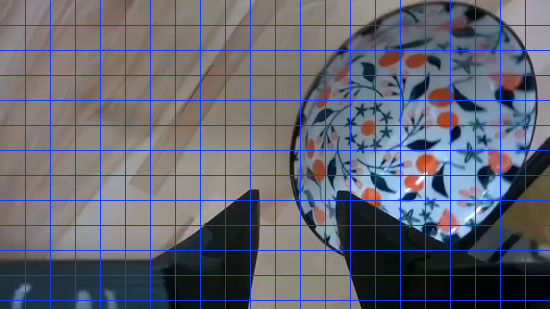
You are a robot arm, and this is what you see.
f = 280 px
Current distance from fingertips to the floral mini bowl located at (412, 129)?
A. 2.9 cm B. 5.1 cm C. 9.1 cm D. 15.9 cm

C. 9.1 cm

